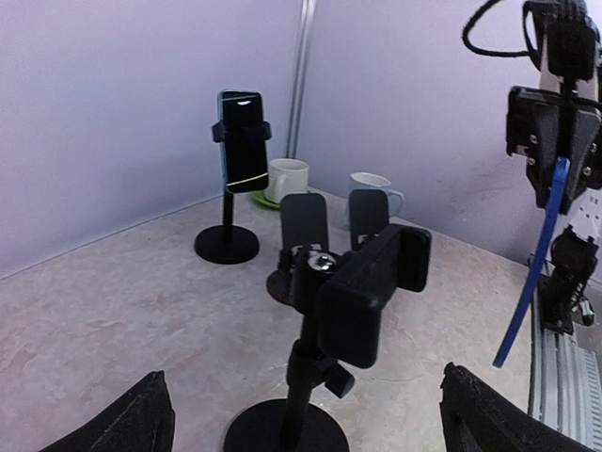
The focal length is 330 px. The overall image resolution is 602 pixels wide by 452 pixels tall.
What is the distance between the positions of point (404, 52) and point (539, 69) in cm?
57.6

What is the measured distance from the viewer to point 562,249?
0.451 metres

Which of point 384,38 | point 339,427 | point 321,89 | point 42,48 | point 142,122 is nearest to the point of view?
point 339,427

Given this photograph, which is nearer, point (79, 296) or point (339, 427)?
point (339, 427)

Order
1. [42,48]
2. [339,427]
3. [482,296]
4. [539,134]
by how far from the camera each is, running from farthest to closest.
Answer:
[482,296] > [42,48] > [339,427] > [539,134]

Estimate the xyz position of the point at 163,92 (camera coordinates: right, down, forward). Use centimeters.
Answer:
(-26.8, -25.8, 56.9)

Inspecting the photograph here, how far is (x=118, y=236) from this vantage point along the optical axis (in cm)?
54.9

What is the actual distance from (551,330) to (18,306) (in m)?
0.831

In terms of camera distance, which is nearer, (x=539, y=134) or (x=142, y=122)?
(x=539, y=134)

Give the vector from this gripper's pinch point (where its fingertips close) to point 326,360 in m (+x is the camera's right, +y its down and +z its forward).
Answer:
(0.013, 0.026, 0.086)

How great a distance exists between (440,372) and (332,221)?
1.389 ft

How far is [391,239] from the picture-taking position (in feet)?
0.519

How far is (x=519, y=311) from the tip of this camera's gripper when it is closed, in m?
0.155

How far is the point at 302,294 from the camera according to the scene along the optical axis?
165 mm

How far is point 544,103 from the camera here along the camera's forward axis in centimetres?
18.6

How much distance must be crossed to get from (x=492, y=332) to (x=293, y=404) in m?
0.378

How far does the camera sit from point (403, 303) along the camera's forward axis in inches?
18.98

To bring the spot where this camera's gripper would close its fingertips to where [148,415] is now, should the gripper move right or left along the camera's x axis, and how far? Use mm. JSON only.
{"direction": "left", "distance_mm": 44}

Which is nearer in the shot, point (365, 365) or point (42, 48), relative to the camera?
point (365, 365)

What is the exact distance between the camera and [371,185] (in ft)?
2.029

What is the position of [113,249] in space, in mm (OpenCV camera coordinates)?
(-326, 38, 511)

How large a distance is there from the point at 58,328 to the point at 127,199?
12.32 inches

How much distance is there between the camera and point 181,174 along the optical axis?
67.9cm

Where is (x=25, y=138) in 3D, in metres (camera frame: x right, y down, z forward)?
(-0.425, -0.135, 0.375)

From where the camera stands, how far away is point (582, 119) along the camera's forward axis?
0.164 meters

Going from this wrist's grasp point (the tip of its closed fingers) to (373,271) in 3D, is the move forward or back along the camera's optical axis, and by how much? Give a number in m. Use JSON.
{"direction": "forward", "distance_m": 0.042}

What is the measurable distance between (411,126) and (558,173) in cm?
68.1
